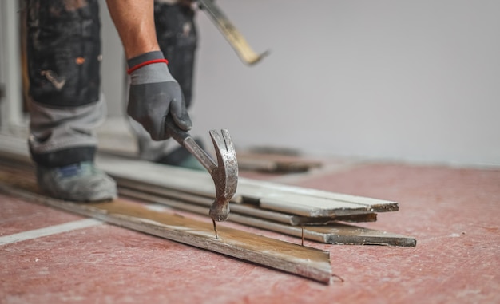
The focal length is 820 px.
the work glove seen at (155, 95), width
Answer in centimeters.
10 cm
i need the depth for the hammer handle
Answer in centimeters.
136 cm
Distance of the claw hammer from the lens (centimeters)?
131 cm
